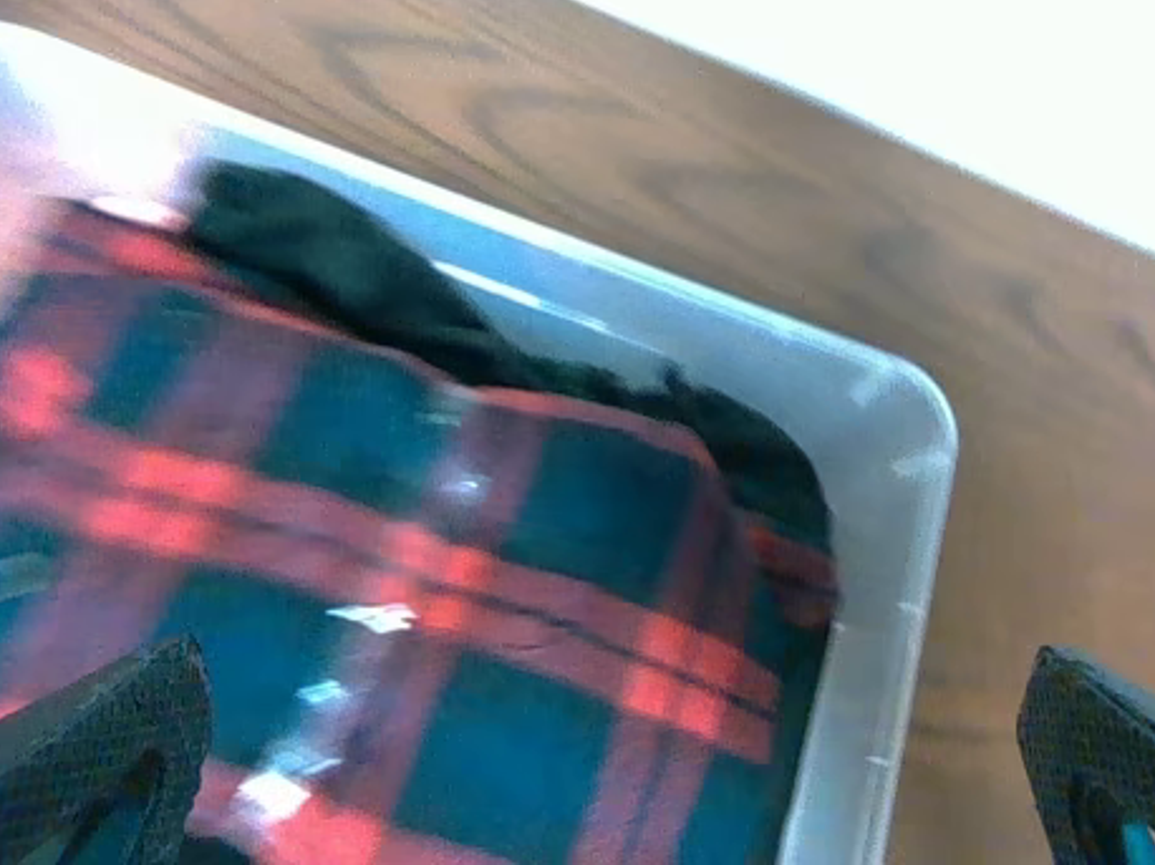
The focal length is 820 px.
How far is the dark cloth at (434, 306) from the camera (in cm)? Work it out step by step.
Real size ≈ 24.9 cm
Endpoints: (204, 202), (815, 478)
Size in pixels = √((815 - 204)² + (478 - 202)²) = 670 px
Distance from the camera = focal length × real size / size in pixels = 820 × 24.9 / 670 = 30.5 cm
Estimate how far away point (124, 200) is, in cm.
28.8
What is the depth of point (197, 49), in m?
0.466
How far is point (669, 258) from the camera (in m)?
0.465
